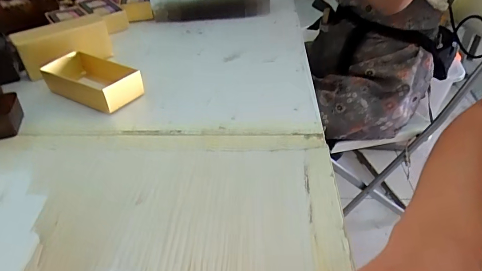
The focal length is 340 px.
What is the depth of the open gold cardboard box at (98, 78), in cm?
42.2
